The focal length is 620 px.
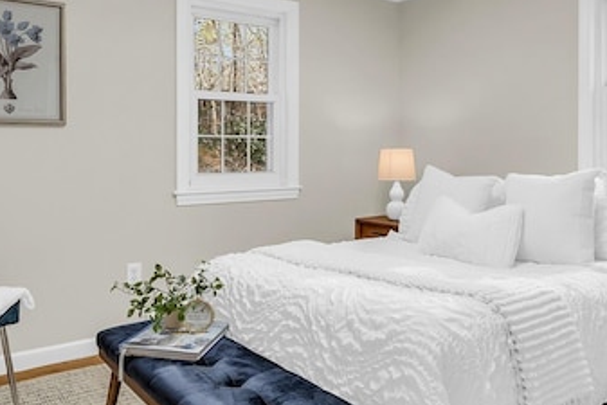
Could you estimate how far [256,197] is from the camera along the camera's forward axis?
4.27m

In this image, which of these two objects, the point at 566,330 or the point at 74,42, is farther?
the point at 74,42

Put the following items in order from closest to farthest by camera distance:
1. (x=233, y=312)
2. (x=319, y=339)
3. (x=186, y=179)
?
1. (x=319, y=339)
2. (x=233, y=312)
3. (x=186, y=179)

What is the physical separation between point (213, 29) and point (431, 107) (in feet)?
5.77

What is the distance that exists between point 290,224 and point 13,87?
2017 mm

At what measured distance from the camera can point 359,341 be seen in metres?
2.06

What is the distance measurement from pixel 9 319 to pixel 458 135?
3132 millimetres

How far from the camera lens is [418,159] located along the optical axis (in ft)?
15.9

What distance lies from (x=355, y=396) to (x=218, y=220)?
2.29 metres

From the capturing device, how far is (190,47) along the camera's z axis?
12.7ft

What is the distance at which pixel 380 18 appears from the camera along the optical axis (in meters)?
4.83

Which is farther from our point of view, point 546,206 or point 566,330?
point 546,206

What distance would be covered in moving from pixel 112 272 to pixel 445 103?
8.58 feet

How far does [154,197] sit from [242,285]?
1.41 metres

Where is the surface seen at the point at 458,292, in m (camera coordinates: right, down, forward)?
(0.56, 0.32, 2.27)

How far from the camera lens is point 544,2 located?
3.86 meters

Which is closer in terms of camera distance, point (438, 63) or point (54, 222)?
point (54, 222)

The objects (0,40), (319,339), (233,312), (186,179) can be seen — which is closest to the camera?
(319,339)

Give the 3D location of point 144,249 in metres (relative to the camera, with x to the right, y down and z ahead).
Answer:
(-0.95, 0.27, 3.82)

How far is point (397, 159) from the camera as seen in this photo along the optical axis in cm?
449

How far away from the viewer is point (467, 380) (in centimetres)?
195

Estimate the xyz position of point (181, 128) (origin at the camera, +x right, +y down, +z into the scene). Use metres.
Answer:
(-0.77, -0.47, 3.89)

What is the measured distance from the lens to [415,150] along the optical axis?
488 centimetres
